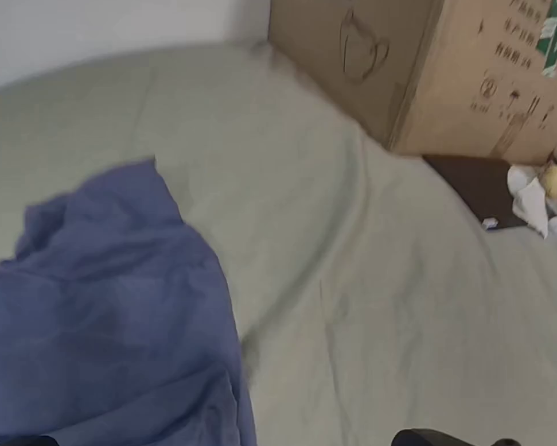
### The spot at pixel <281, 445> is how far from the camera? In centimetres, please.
Approximately 19.0 centimetres.

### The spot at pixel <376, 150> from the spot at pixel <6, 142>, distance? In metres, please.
I get 0.592 metres.

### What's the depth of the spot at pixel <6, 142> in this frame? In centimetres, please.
Its depth is about 40.8 centimetres.

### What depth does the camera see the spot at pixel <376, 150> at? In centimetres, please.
It's 48.3 centimetres away.

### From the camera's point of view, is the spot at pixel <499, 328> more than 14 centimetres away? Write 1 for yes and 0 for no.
1

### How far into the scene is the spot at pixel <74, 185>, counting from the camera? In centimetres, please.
The spot at pixel <74, 185> sits about 34.3 centimetres away.

